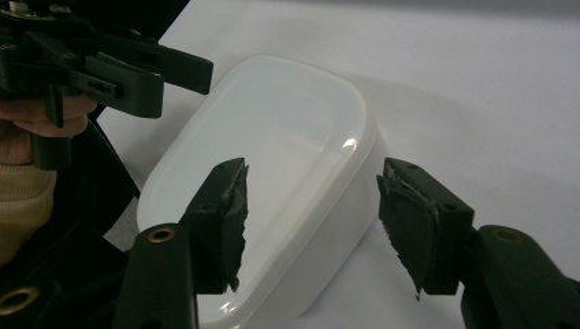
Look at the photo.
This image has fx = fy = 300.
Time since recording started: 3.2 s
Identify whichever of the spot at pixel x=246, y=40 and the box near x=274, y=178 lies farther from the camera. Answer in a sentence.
The spot at pixel x=246, y=40 sits farther back.
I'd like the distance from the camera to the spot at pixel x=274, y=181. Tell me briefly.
Roughly 127 millimetres from the viewpoint.
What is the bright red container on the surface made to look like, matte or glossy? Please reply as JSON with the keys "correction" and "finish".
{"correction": "The container is white, not bright red.", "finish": "glossy"}
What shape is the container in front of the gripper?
It is roughly rectangular with rounded corners.
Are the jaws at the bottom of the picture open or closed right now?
The jaws are open, with a clear gap between them.
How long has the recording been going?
The recording has been going for 3.2 seconds.
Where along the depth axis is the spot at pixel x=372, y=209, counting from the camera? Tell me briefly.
159 millimetres or so.
